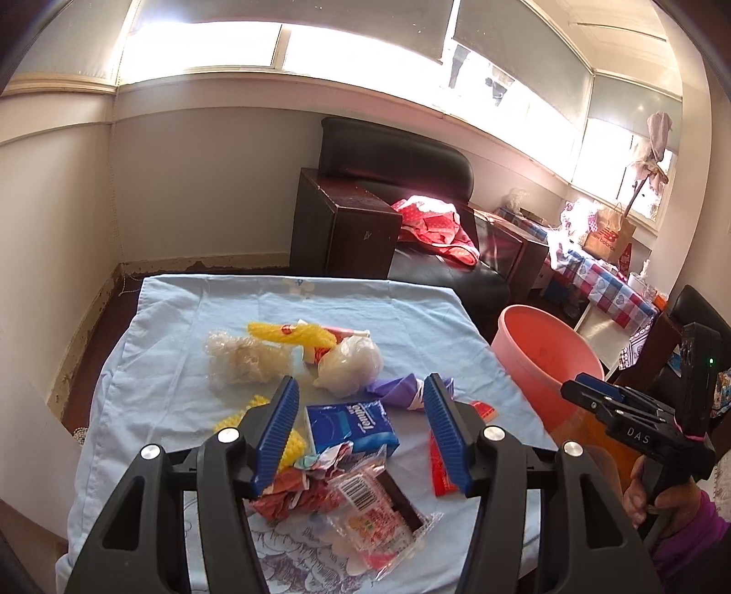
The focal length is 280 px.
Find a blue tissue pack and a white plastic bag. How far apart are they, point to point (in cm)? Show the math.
Blue tissue pack: at (361, 423), depth: about 23.2 cm
White plastic bag: at (354, 363), depth: about 26.1 cm
Difference across the image: about 4.9 cm
Depth difference = 26.1 - 23.2 = 2.9 cm
Straight-line distance = sqrt(difference across the image^2 + depth difference^2) = sqrt(4.9^2 + 2.9^2) = 5.7 cm
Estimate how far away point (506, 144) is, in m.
1.388
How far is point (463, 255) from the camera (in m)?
1.045
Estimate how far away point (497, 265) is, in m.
1.054
